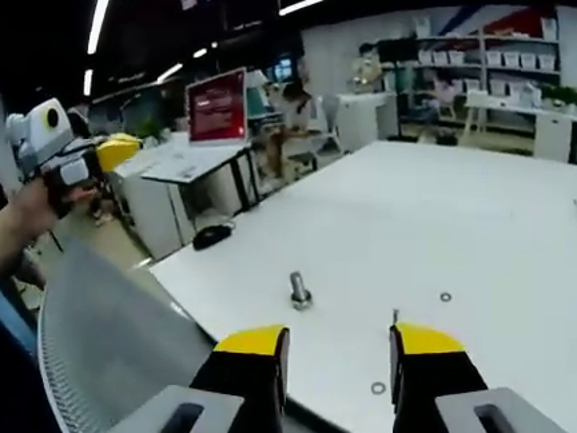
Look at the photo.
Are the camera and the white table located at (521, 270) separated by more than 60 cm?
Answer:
No.
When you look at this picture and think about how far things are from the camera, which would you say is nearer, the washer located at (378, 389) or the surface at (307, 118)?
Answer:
The washer located at (378, 389).
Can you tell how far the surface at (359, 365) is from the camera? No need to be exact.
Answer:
34 cm.
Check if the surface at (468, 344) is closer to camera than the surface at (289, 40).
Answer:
Yes.
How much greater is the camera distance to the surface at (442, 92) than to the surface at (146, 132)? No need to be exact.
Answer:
54 cm.
